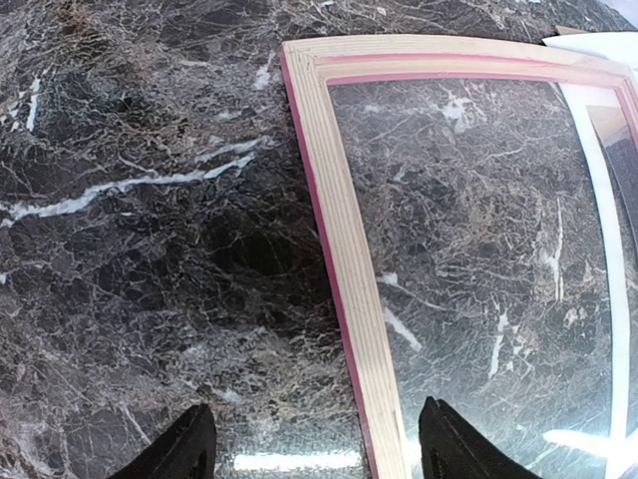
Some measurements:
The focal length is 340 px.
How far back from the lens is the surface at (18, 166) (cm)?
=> 14.9
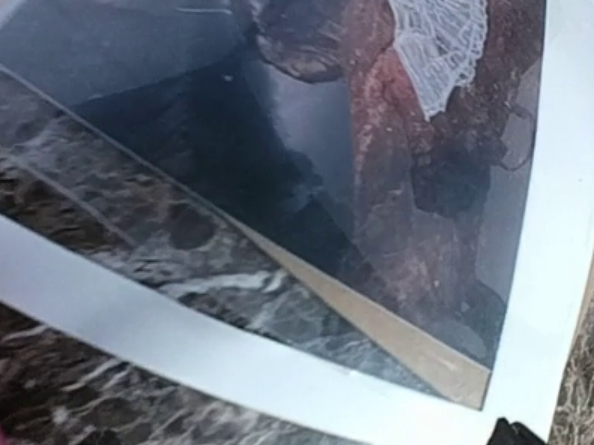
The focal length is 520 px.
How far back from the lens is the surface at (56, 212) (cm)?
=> 15.7
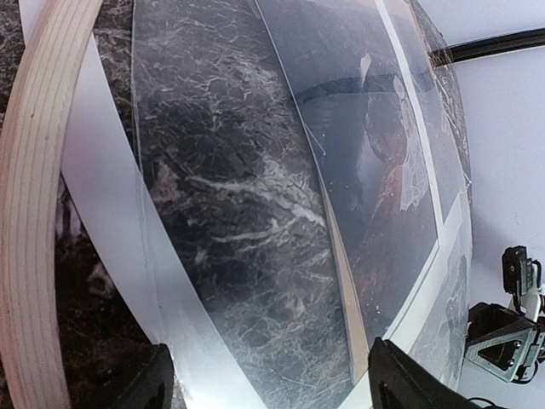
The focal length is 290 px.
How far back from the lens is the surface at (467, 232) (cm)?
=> 41.9
